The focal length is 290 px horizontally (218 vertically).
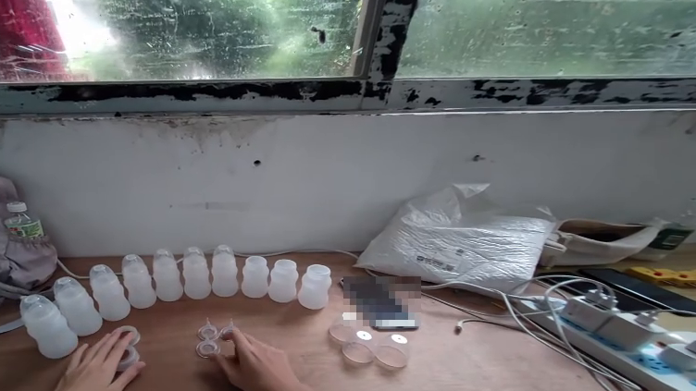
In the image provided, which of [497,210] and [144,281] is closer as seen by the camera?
[144,281]

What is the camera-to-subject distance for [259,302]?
1.675 feet

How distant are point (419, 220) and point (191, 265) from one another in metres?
0.52

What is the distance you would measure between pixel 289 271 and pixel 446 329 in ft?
0.91

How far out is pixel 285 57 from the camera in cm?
593.0

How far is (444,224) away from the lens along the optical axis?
32.36 inches

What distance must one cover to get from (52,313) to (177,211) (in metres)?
0.37

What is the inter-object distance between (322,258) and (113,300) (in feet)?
1.58

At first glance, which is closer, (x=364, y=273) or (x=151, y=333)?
(x=151, y=333)

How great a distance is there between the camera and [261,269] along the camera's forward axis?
509 mm

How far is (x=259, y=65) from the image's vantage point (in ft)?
20.00

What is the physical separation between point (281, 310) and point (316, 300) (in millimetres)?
66

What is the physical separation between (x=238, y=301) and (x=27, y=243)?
1.483 ft

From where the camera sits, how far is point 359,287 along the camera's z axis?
2.046ft

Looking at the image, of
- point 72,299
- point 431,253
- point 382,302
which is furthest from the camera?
point 431,253

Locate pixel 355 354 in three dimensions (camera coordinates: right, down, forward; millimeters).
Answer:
(17, 308, 438)

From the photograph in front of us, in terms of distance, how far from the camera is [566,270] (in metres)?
0.88

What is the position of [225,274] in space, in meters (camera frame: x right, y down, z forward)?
(-0.205, 0.187, 0.485)

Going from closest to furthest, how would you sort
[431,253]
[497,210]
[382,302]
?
[382,302] → [431,253] → [497,210]

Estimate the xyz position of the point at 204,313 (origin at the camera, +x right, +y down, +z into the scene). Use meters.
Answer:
(-0.233, 0.275, 0.446)

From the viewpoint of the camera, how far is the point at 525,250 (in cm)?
71.6

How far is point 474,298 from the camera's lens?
0.68 meters

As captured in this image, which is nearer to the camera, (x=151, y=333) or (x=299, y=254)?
(x=151, y=333)
